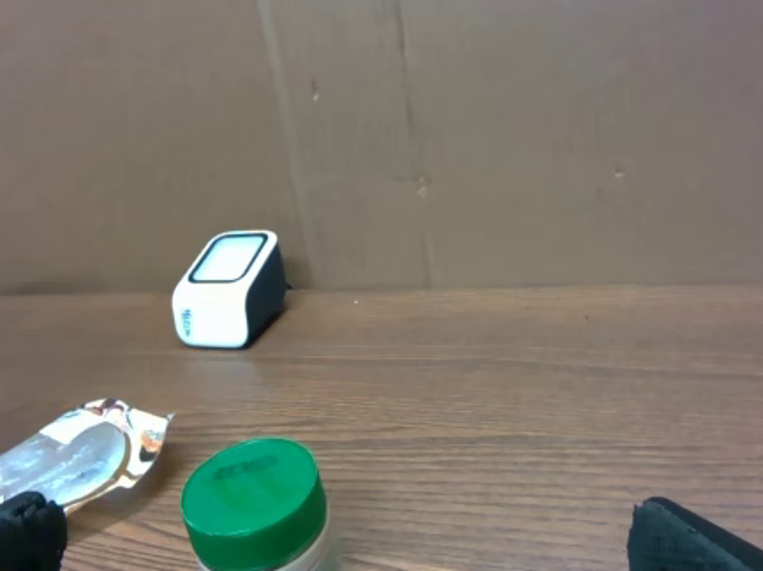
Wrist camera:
Looking down the gripper's axis, how far ahead of the tips is the jar?
[1] 8.8 cm
[2] 12.5 cm
[2] 12.5 cm
How far is the jar laterally from where the fingertips are?
[1] right by 4.7 cm
[2] left by 4.7 cm
[2] left by 4.7 cm
